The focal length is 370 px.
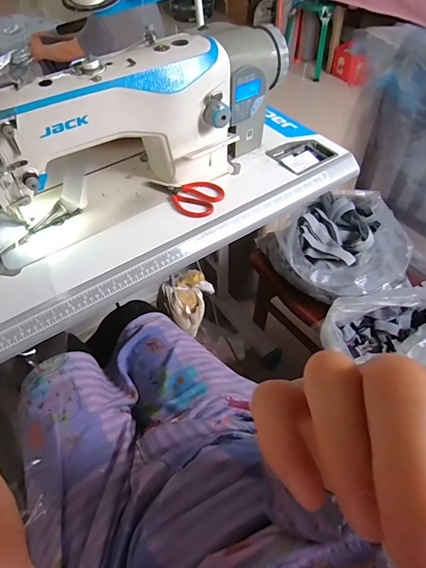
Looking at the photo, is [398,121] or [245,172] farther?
[398,121]

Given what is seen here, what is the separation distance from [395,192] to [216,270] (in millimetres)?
566

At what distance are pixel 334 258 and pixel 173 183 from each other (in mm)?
395

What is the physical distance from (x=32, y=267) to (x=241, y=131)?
1.515 ft

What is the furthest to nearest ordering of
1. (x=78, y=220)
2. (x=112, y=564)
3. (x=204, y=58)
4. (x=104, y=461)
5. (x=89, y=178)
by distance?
1. (x=89, y=178)
2. (x=78, y=220)
3. (x=204, y=58)
4. (x=104, y=461)
5. (x=112, y=564)

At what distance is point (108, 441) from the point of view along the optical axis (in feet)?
1.804

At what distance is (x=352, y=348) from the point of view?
33.09 inches

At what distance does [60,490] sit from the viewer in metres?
0.489

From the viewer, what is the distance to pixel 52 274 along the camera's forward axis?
1.932ft

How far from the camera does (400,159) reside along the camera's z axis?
0.945 metres

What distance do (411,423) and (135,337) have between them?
62.8cm

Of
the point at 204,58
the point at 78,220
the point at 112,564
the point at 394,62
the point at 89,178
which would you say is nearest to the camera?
the point at 112,564

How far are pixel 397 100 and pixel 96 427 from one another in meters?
0.954

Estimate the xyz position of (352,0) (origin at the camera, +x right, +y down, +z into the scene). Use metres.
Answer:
(0.816, -1.662, 2.114)

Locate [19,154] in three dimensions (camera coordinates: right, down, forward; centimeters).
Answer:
(-28.2, -19.0, 51.5)

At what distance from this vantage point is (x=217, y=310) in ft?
4.475

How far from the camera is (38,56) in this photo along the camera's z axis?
6.070ft

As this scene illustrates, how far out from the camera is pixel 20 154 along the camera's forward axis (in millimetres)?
516

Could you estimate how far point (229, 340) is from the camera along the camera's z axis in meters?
1.255

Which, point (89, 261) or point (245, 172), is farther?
point (245, 172)

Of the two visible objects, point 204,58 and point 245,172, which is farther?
point 245,172

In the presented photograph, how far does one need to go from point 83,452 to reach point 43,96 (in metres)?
0.503

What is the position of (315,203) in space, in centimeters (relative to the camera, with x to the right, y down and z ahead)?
(26.3, -20.9, 95.1)
